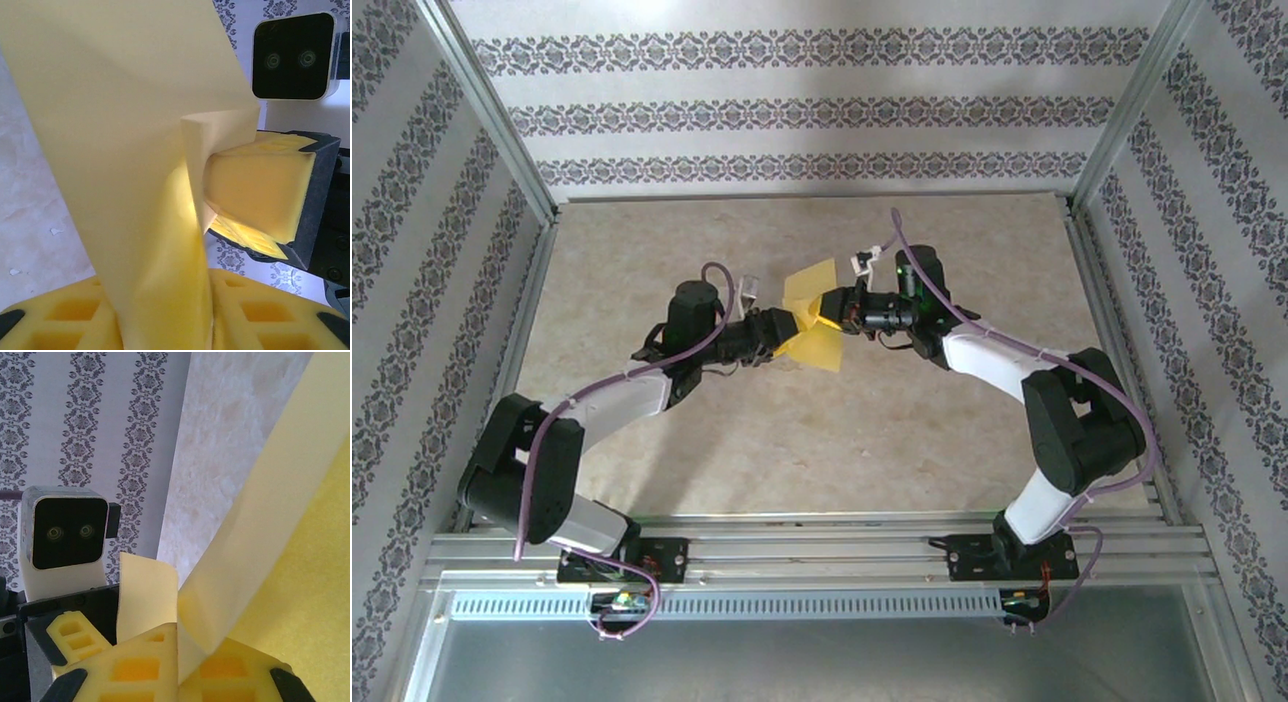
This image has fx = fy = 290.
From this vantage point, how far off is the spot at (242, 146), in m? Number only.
0.110
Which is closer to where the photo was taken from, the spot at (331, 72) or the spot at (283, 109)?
spot at (331, 72)
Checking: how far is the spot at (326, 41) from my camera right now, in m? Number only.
0.139
